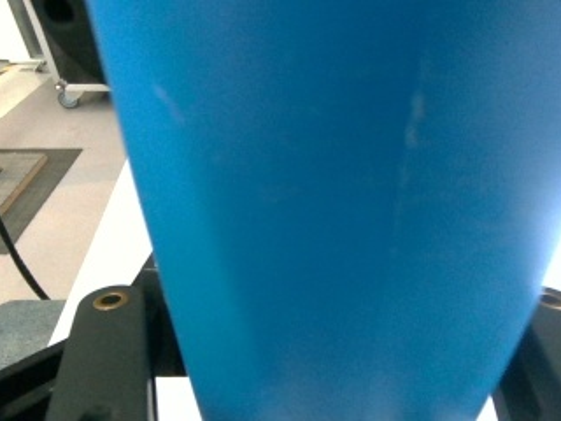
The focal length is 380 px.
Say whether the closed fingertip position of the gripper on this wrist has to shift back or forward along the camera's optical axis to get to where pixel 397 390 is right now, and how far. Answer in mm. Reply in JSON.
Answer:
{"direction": "back", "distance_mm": 48}

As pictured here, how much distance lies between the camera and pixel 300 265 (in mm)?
48

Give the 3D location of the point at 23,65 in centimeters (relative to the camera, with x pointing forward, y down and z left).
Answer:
(222.8, -87.1, 154.6)

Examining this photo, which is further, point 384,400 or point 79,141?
point 79,141

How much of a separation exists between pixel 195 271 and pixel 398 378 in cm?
3.8

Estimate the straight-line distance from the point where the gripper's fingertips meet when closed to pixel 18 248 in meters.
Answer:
1.30

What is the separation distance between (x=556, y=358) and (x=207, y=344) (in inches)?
2.21

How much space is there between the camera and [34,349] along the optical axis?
0.28 m

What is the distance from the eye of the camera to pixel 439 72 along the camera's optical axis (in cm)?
3.5

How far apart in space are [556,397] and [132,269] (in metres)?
0.22

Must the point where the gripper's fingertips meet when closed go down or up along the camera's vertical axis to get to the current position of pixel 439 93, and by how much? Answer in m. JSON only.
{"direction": "up", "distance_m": 0.017}

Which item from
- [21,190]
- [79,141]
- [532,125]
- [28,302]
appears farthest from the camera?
[79,141]

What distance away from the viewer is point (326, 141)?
39 mm

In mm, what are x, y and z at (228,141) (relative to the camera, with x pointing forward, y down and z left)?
(40, -7, 5)

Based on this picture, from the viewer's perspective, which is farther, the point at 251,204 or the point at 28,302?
the point at 28,302

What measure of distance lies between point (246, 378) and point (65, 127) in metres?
1.95

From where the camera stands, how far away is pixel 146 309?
7.7 cm

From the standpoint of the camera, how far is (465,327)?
0.06 meters

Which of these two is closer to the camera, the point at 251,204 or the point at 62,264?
the point at 251,204

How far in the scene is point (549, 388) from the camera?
0.196 feet

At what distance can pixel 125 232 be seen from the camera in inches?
10.22

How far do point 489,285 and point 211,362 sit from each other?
0.146ft

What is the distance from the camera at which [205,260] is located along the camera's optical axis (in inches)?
1.97

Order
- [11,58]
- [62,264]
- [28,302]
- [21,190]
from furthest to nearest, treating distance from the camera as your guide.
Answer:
[11,58]
[21,190]
[62,264]
[28,302]

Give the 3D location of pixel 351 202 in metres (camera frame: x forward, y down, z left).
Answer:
(0.043, -0.001, -0.008)

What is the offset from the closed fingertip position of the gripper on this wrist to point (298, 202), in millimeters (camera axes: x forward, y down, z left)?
(-70, -7, 3)

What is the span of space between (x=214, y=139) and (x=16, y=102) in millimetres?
2317
